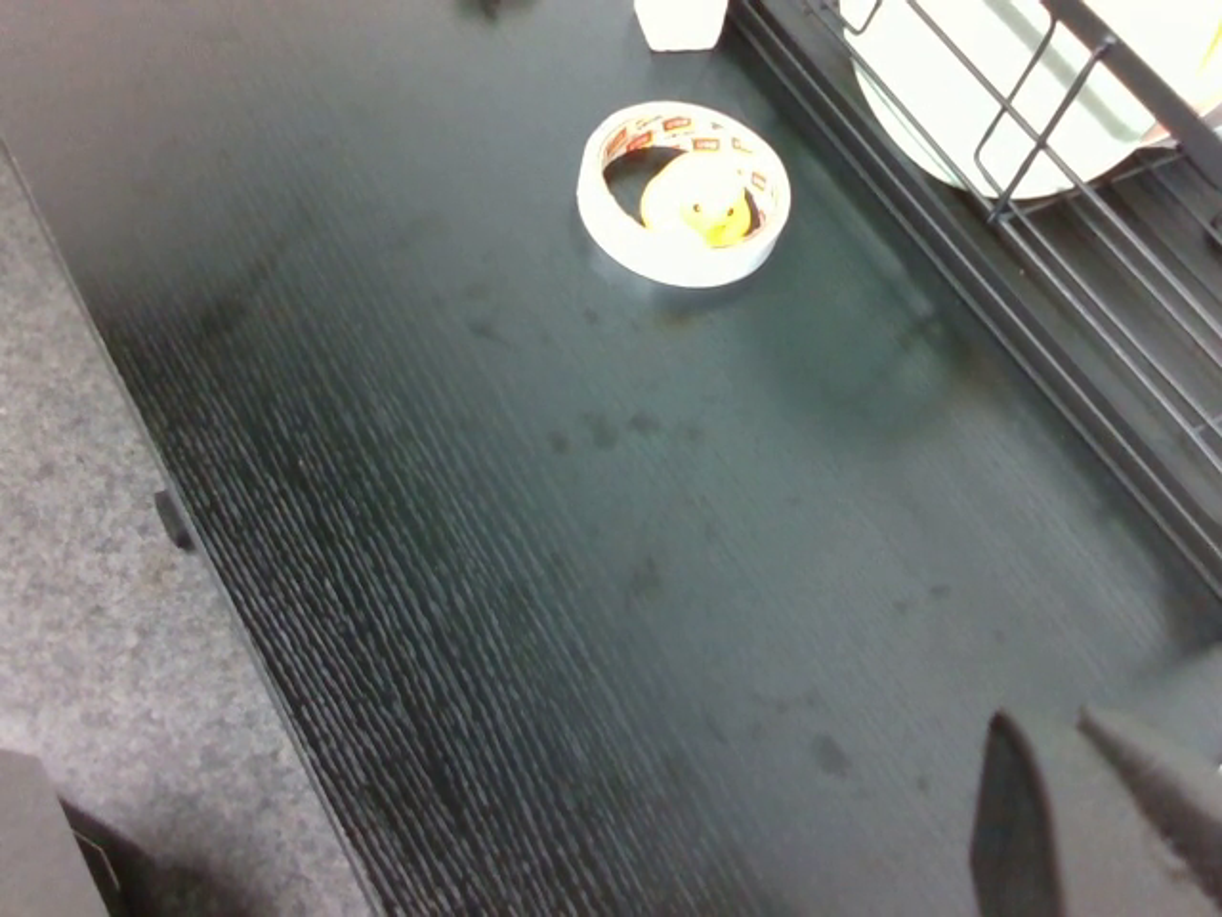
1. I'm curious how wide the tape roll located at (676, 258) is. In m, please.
Around 0.091 meters, I'd say.
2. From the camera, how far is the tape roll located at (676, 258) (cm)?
About 49.2 centimeters.
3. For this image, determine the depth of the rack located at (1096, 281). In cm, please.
55.5 centimeters, roughly.
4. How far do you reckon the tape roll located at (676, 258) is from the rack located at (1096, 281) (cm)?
Just about 21.2 centimeters.
